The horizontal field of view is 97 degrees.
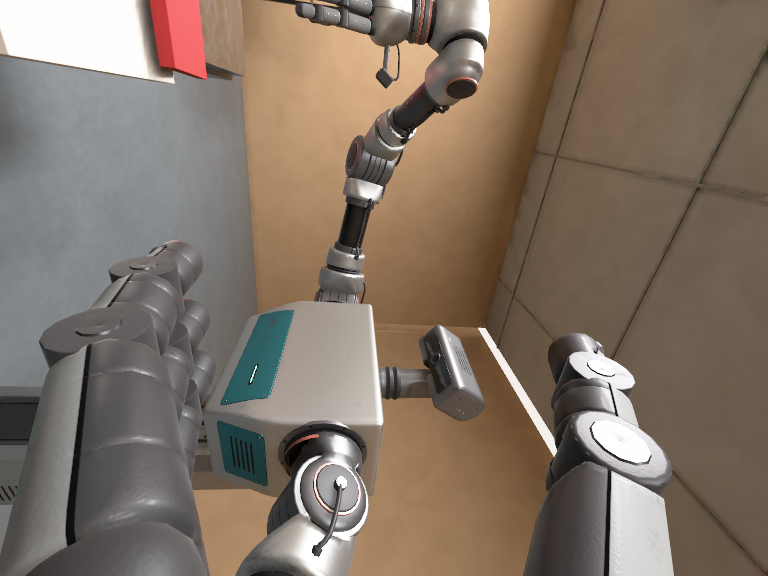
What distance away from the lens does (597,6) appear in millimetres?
3764

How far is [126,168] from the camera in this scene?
2115 mm

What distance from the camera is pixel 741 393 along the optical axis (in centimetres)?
222.7

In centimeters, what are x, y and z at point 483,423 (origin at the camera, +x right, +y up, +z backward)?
(129.8, -176.8, -446.0)

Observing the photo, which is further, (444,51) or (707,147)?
(707,147)

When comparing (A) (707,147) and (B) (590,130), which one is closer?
(A) (707,147)

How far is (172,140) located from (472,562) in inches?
170.22

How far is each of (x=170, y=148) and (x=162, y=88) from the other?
1.321 ft

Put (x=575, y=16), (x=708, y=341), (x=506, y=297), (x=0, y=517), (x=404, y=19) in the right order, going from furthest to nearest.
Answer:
1. (x=506, y=297)
2. (x=575, y=16)
3. (x=708, y=341)
4. (x=0, y=517)
5. (x=404, y=19)

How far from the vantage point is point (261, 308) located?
564.3 centimetres

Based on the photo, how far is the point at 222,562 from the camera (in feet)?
9.278

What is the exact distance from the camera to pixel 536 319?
4.583m

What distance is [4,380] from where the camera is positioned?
141.4cm

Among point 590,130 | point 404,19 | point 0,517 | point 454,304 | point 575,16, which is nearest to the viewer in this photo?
point 404,19

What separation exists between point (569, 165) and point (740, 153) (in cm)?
187.7

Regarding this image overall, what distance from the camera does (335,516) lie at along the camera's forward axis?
0.376 m

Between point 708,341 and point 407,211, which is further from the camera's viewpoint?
point 407,211

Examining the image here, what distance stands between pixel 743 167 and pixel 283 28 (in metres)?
4.560

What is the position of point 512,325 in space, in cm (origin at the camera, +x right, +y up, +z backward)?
(196.6, -57.4, -523.1)

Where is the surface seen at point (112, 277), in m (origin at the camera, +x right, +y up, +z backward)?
(-0.072, 0.003, -0.091)

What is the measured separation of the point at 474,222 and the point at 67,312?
4.787 meters

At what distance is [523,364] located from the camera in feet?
15.944

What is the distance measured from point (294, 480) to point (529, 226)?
5.121 metres
